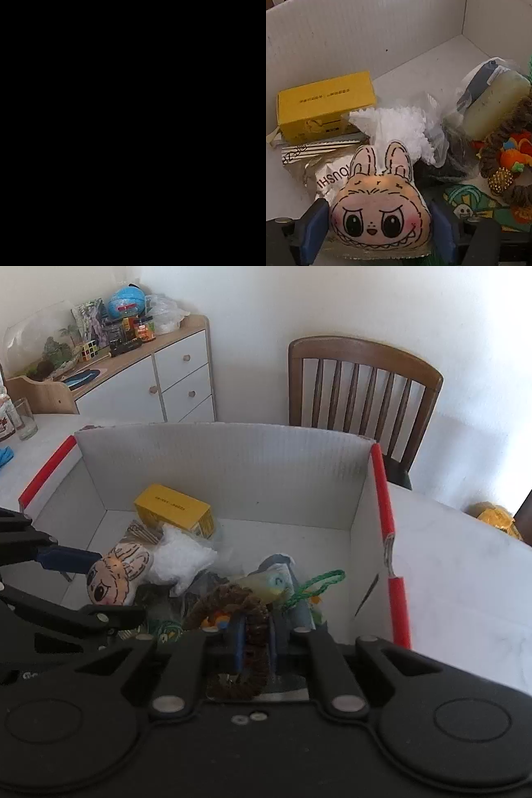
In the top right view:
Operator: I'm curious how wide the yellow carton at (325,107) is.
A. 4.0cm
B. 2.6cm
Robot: A
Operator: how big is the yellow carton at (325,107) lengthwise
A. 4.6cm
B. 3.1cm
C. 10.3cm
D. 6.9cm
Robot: D
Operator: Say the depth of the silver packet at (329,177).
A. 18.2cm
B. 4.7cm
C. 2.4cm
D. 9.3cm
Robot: A
